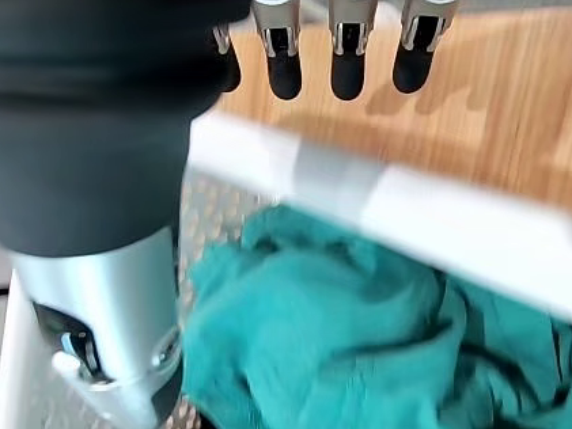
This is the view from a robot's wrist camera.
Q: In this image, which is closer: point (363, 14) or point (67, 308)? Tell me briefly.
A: Looking at point (363, 14) and point (67, 308), the camera sits closer to point (67, 308).
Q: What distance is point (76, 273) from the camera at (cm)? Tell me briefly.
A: Point (76, 273) lies at roughly 6.5 centimeters from the camera.
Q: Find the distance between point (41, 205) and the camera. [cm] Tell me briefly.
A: The range from the camera to point (41, 205) is 5.9 centimeters.
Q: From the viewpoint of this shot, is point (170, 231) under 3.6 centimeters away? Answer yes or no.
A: No.
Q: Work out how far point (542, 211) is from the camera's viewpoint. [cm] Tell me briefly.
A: The range from the camera to point (542, 211) is 12.8 centimeters.
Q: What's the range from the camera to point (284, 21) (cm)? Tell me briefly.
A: Along the camera's viewing axis, point (284, 21) is 14.0 centimeters out.
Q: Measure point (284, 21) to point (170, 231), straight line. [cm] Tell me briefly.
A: A string stretched from point (284, 21) to point (170, 231) would measure 9.6 centimeters.
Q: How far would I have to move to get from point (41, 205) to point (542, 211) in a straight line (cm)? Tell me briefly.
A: The actual distance between point (41, 205) and point (542, 211) is close to 13.2 centimeters.
